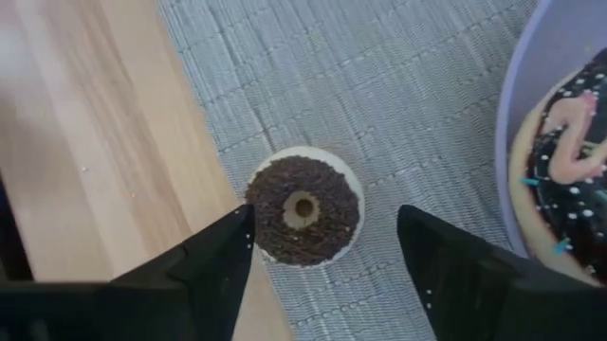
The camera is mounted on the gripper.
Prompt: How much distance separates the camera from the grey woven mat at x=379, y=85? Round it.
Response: 5 inches.

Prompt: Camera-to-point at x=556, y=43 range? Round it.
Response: 5 inches.

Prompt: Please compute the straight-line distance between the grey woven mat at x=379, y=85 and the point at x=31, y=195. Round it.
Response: 7 inches.

